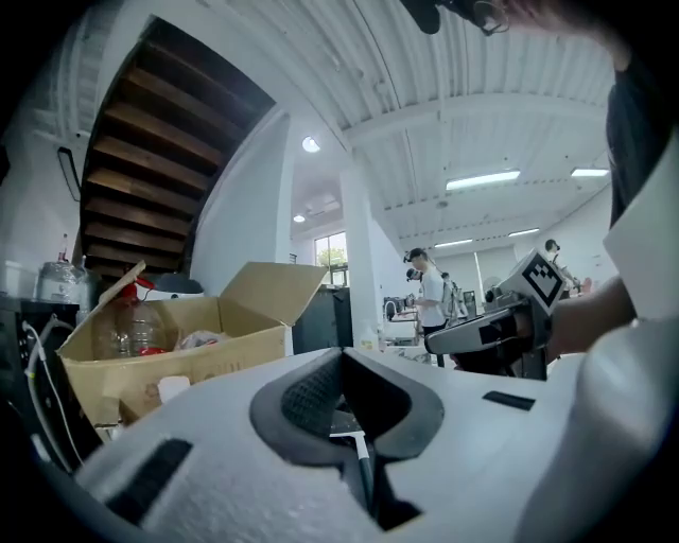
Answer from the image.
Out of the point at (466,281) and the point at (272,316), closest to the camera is the point at (272,316).
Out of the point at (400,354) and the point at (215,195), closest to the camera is the point at (400,354).
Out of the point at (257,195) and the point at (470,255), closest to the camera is the point at (257,195).
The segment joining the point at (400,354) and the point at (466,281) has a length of 555.2 centimeters.
